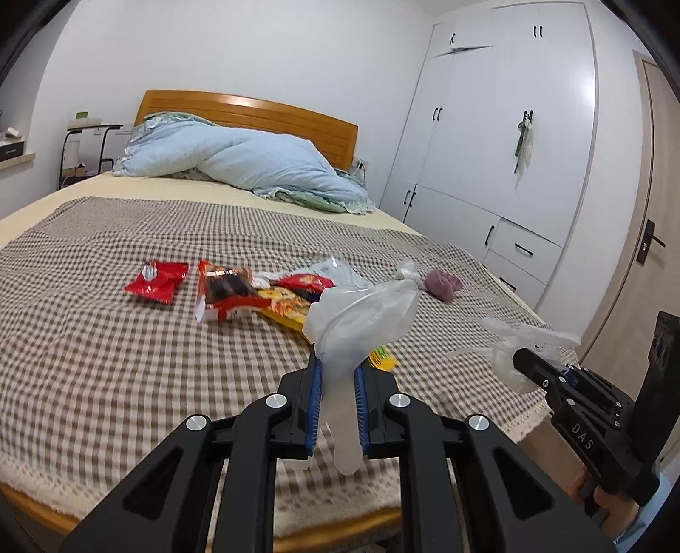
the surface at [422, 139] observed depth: 181 centimeters
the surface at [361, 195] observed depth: 124 centimeters
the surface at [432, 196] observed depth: 172 centimeters
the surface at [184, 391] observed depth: 18 centimeters
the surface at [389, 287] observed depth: 11 centimeters
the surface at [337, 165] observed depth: 194 centimeters
